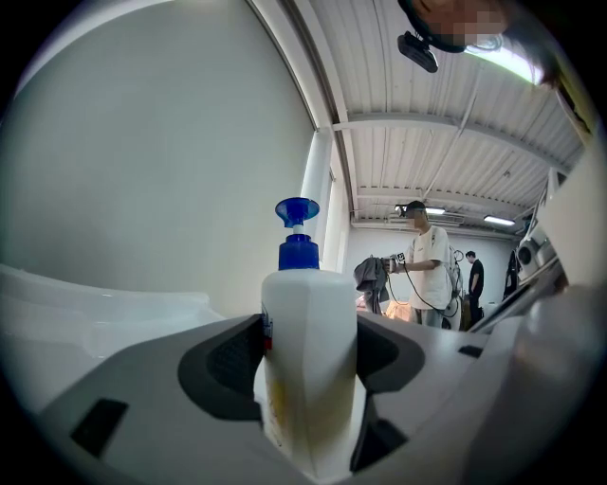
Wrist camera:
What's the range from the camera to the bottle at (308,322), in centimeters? It's about 7.1 cm away.
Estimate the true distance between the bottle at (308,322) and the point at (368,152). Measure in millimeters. I get 2465 mm.
